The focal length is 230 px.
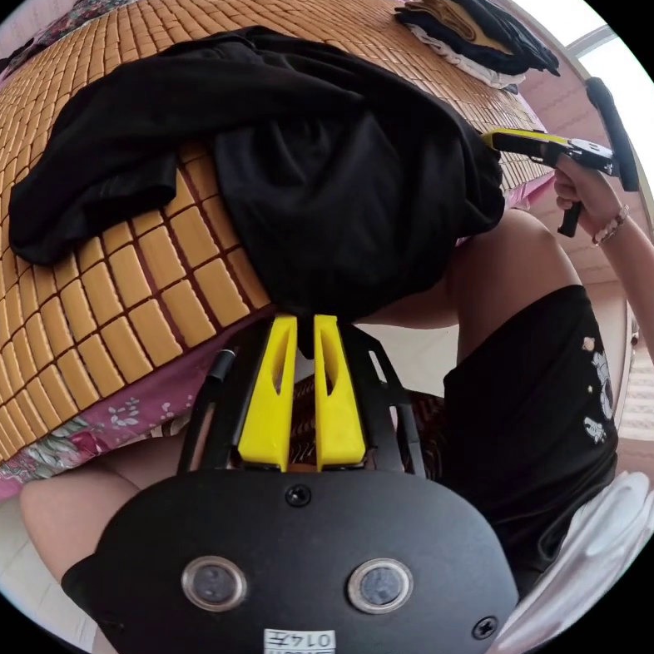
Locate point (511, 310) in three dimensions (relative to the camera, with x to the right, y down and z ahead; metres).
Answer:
(0.188, -0.013, 0.196)

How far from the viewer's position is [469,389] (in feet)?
0.681

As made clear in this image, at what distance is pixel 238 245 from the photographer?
0.412 ft

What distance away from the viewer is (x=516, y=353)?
0.174 meters

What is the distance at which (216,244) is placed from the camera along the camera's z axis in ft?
0.407

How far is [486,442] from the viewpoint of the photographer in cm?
16.4

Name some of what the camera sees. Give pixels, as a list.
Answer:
- black t-shirt [339, 179]
- pink sheet [97, 420]

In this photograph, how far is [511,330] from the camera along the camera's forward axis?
0.614 ft

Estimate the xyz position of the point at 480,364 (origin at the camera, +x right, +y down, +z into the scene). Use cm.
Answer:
(15.4, 4.0, 20.6)

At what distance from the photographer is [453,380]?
0.235 metres

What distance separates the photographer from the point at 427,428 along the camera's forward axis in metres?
0.252
